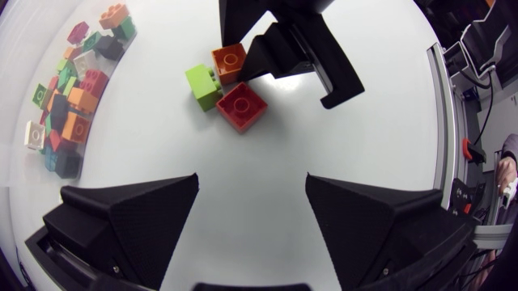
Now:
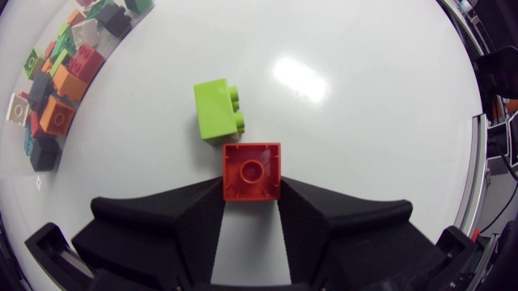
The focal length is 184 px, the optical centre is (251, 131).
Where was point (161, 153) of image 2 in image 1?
[170, 128]
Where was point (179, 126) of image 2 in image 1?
[179, 106]
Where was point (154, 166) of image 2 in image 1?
[166, 139]
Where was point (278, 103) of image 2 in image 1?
hidden
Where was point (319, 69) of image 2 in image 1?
hidden
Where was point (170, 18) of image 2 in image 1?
[153, 38]
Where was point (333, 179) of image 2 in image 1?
[297, 115]
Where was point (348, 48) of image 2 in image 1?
hidden
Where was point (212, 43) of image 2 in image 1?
[189, 48]
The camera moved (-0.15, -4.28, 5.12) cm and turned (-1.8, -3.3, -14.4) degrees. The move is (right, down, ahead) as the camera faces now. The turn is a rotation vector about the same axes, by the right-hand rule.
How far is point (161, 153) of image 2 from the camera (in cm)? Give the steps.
Same point in image 1: (170, 128)
Lens distortion: too large to triangulate
Estimated depth ~ 11.9 cm
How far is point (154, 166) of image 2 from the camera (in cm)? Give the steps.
Same point in image 1: (166, 139)
Lens distortion: too large to triangulate
Estimated depth ~ 11.7 cm
